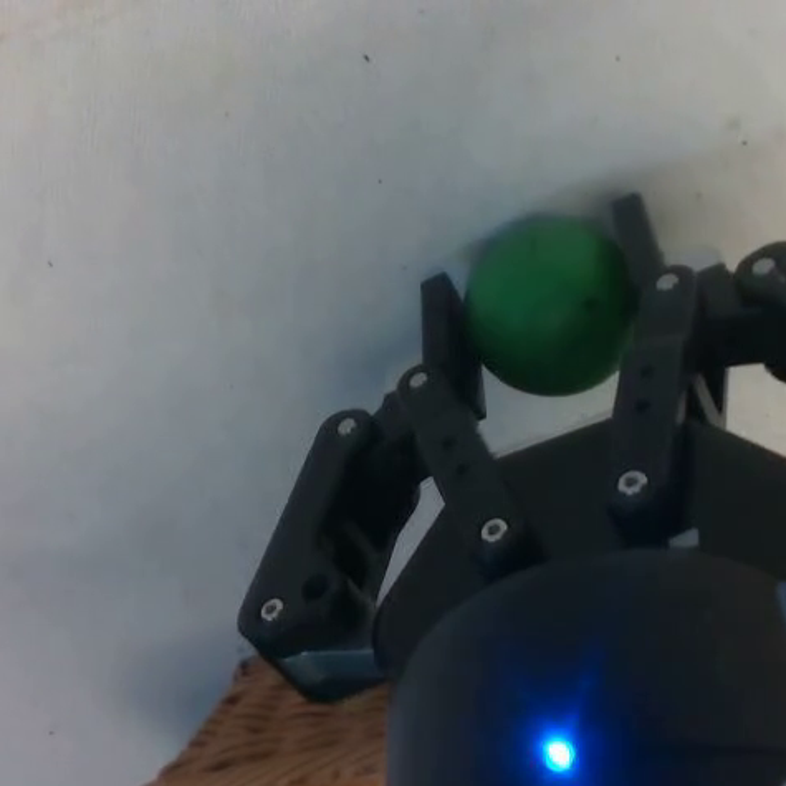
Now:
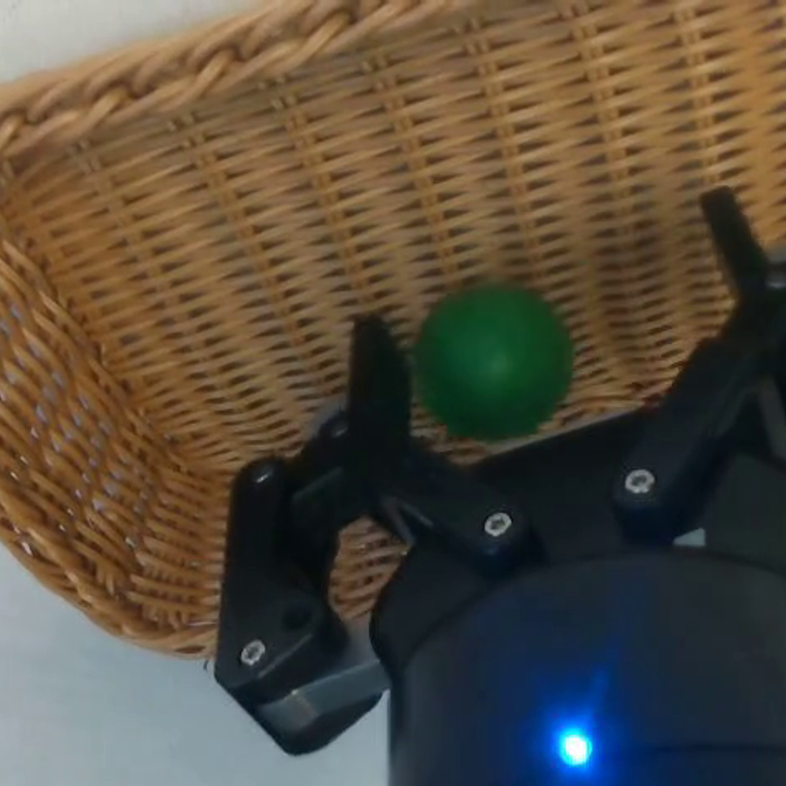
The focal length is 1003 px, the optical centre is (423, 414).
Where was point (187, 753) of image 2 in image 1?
out of view
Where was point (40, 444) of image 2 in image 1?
out of view
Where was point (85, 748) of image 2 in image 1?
out of view
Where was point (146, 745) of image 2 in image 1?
out of view
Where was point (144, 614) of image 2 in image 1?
out of view
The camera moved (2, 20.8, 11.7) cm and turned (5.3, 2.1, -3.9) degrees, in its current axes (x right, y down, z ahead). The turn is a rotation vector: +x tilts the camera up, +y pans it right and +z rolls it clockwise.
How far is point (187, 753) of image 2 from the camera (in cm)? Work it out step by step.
Same point in image 1: out of view, so can't triangulate
Depth by eye ≈ 47.7 cm
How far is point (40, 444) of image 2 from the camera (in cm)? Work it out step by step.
Same point in image 1: out of view, so can't triangulate
Depth by eye ≈ 29.2 cm
